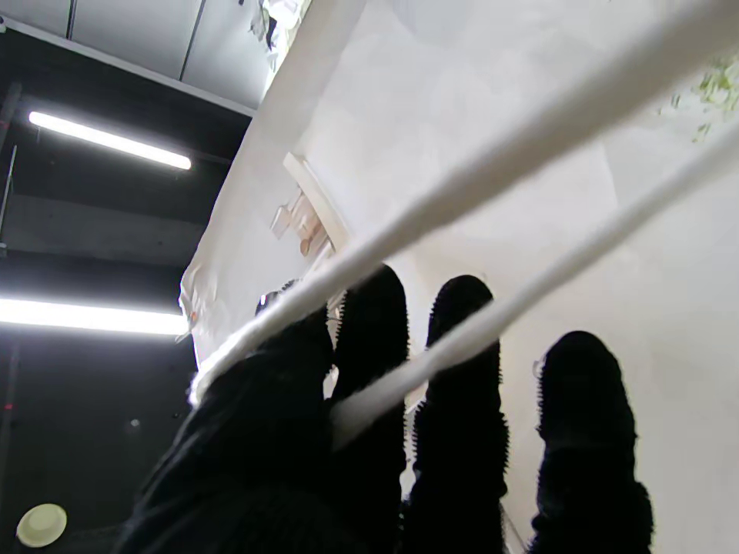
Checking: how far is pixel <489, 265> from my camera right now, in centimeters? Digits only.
41
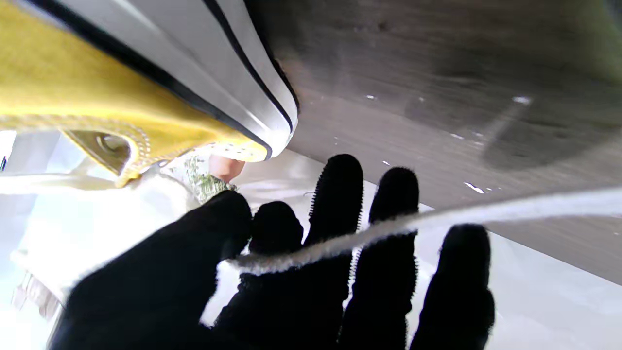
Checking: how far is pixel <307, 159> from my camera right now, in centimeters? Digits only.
45
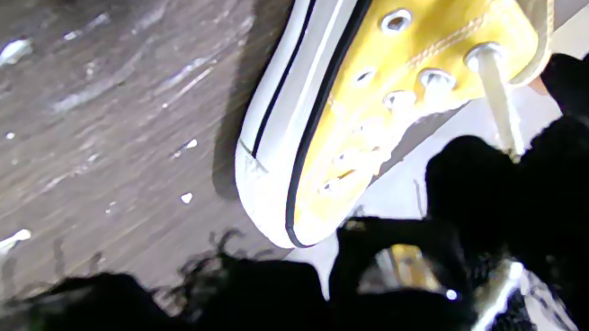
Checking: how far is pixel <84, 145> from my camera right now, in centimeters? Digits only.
14
